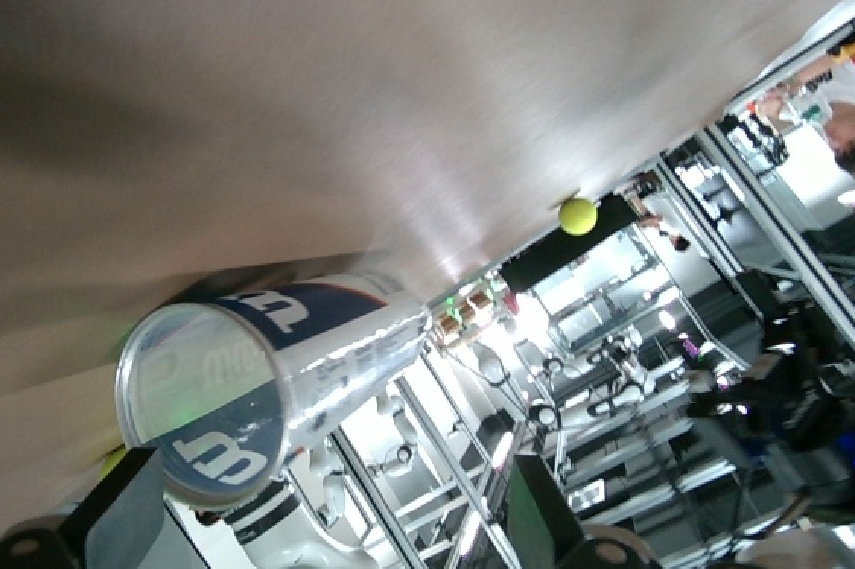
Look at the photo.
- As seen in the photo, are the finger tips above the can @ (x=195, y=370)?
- no
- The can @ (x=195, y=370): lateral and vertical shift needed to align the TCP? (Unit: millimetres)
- left: 58 mm, up: 16 mm
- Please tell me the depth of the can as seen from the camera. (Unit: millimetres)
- ~224 mm
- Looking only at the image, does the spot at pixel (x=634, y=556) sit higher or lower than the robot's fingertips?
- lower
